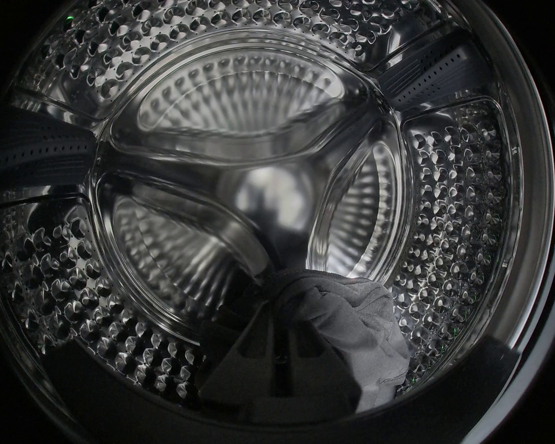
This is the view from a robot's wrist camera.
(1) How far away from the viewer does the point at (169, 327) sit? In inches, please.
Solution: 6.3
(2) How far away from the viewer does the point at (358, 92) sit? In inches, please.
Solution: 6.6
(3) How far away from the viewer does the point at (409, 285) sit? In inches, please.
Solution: 7.2
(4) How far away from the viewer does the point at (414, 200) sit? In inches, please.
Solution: 7.9
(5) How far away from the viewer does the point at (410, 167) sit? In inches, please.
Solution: 7.7
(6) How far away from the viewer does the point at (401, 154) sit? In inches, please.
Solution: 7.7
